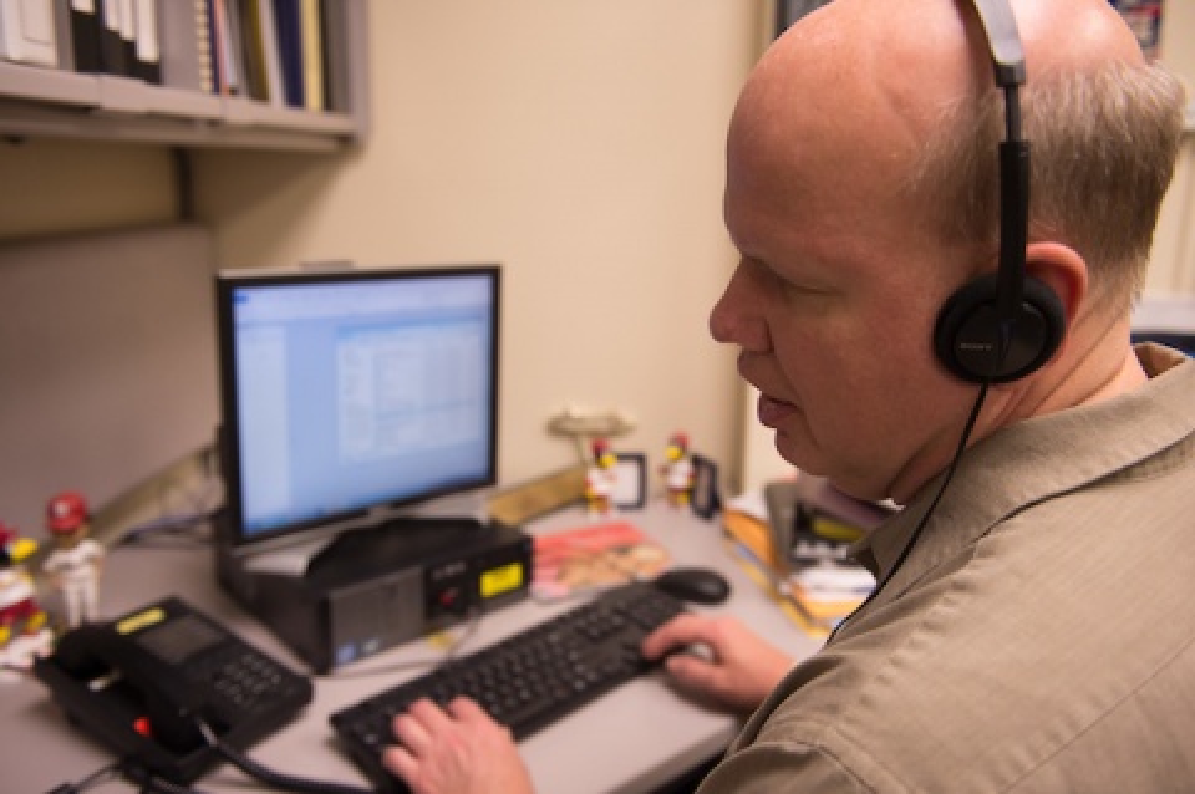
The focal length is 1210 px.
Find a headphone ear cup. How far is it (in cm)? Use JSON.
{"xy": [984, 332], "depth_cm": 75.7}
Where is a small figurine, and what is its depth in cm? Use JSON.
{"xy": [73, 558], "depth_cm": 121.0}
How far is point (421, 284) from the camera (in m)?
1.287
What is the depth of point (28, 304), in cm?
129.7
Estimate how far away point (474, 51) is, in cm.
154.1
